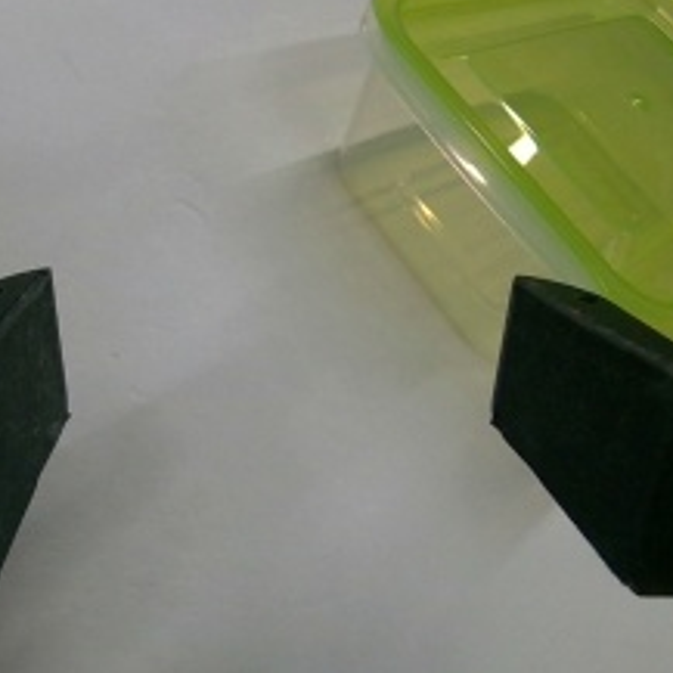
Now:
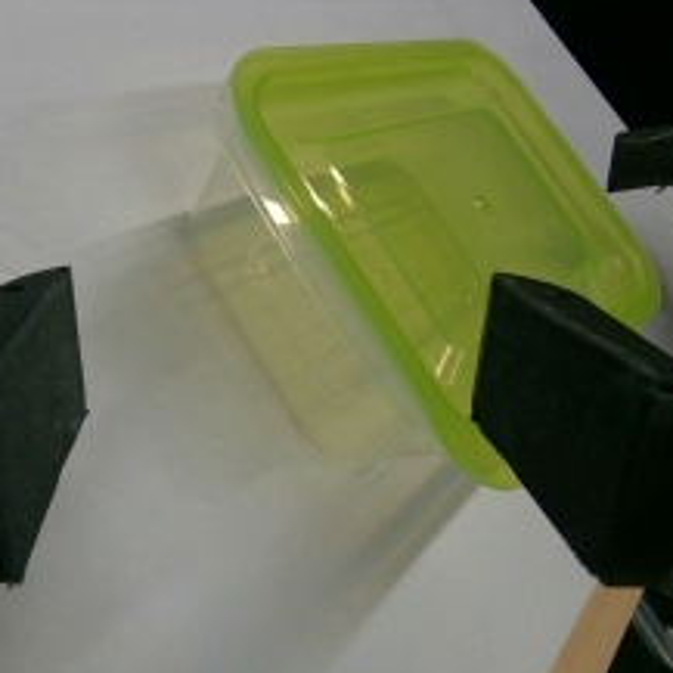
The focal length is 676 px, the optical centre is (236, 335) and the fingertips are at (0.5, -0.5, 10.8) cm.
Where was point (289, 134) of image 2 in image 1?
[434, 51]
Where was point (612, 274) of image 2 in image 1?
out of view
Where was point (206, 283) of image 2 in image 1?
[360, 209]
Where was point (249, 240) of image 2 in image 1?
[400, 170]
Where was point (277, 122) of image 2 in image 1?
[423, 38]
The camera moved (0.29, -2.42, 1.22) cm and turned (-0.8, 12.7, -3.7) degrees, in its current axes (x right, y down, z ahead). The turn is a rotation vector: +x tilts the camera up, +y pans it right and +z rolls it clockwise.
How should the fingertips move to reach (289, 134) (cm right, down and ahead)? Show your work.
In image 1: (434, 51)
Lens distortion: small
Without the rotation = (434, 51) rotated by (0.8, -12.7, 3.7) degrees = (297, 60)
Parallax in y = 60 − 134 = -74 px
Pixels from centre = 60 − 335 = -275 px
Depth = (focal length × move down − pixels from centre × move ahead) ÷ parallax = (676 × (-2.42) − (-275) × 1.22) ÷ (-74) = (-1635.92 − (-335.5)) ÷ (-74) = -1300.42 ÷ (-74) = 17.6 cm
Right of the camera = (x − centre x) × depth ÷ focal length = (289 − 236) × 17.6 ÷ 676 = 1.4 cm
Down from the camera = (y − centre y) × depth ÷ focal length = (134 − 335) × 17.6 ÷ 676 = -5.2 cm
Offset = (right, down, depth) − fingertips = (1.4, -5.2, 17.6) − (0.5, -0.5, 10.8) = (0.9, -4.7, 6.8) cm
If I closed now, would that point be between the fingertips? no
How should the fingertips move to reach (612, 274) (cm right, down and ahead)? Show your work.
In image 1: out of view, so can't triangulate
Estimated depth ≈ 22.3 cm
Right of the camera = (x − centre x) × depth ÷ focal length = (612 − 236) × 22.3 ÷ 676 = 12.4 cm
Down from the camera = (y − centre y) × depth ÷ focal length = (274 − 335) × 22.3 ÷ 676 = -2.0 cm
Offset = (right, down, depth) − fingertips = (12.4, -2.0, 22.3) − (0.5, -0.5, 10.8) = (11.9, -1.5, 11.5) cm
If I closed now, would that point be between the fingertips? no
